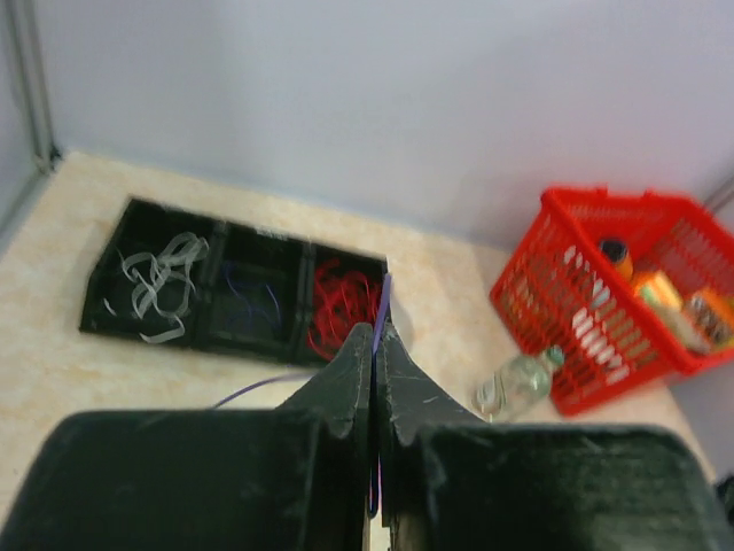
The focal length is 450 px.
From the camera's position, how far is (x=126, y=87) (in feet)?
2.13

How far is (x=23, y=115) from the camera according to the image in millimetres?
634

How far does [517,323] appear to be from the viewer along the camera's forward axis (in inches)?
30.22

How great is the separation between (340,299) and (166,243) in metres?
0.26

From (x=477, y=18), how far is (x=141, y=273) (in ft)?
1.90

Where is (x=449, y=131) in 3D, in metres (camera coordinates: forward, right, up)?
(0.751, 0.128, 0.243)

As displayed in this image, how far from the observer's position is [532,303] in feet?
2.40

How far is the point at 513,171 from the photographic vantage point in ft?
2.71

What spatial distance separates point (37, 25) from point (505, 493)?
30.95 inches

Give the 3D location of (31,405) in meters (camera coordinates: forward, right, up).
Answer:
(0.457, -0.352, -0.134)

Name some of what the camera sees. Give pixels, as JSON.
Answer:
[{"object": "thin violet-blue strand", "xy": [384, 301]}, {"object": "red cable", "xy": [345, 303]}, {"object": "blue cable", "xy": [255, 301]}, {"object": "white cable", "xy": [158, 286]}]

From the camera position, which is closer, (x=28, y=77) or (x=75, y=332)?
(x=75, y=332)

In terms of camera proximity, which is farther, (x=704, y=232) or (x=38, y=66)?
(x=704, y=232)

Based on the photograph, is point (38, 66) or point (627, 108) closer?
point (38, 66)

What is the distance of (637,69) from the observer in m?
0.69

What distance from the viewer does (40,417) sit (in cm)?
45.4

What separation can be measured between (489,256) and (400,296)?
26.6 centimetres

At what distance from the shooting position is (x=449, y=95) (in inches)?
27.68
